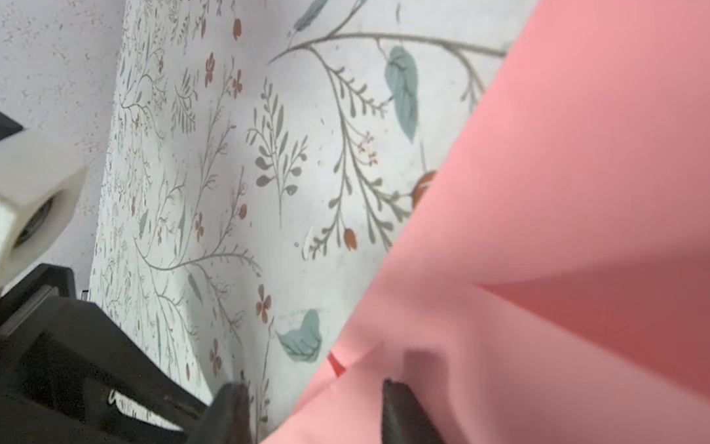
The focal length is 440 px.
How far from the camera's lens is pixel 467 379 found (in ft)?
0.287

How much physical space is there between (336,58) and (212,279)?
0.124m

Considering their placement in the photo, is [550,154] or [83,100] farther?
[83,100]

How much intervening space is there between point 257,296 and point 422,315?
0.088 metres

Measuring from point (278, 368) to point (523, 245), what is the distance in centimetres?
10.2

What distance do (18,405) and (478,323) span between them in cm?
13.6

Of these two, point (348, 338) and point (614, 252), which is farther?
point (348, 338)

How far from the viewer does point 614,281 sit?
68mm

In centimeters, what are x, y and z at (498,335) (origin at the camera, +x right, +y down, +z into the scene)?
(2.4, 1.8, 8.2)

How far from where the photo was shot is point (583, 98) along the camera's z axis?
2.72 inches

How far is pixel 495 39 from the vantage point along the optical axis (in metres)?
0.084

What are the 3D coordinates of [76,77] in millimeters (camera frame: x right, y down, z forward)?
(-391, -190, 566)

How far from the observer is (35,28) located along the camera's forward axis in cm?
51.9

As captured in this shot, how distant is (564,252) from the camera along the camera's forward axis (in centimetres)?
7.4

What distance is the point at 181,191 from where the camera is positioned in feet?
0.842

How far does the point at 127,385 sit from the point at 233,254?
5.8 cm

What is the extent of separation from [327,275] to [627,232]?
8.0 centimetres

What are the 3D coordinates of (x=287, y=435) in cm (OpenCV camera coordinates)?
(-2.0, 5.6, 13.4)

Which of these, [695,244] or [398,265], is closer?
[695,244]

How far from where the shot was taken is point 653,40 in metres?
0.061

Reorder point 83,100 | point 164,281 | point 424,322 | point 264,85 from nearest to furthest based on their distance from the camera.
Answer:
1. point 424,322
2. point 264,85
3. point 164,281
4. point 83,100

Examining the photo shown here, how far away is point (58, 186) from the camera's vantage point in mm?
111

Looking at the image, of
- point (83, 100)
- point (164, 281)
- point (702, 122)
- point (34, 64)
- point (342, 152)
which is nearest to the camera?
point (702, 122)
